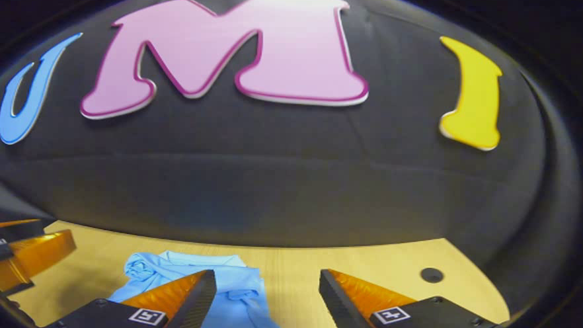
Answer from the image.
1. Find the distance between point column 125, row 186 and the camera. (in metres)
0.257m.
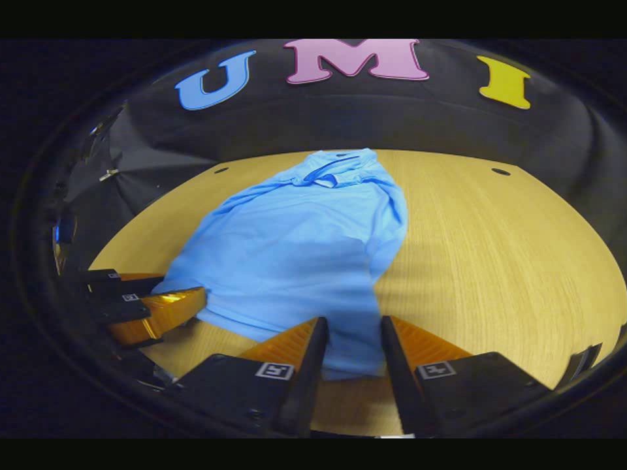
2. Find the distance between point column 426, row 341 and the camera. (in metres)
0.087m.
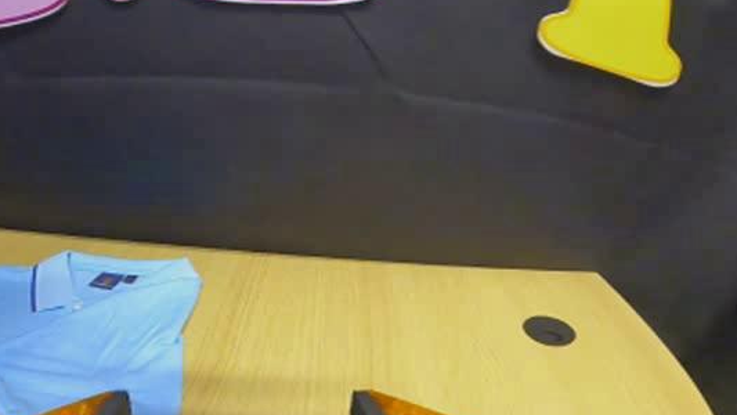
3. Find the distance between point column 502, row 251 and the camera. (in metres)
0.511m.
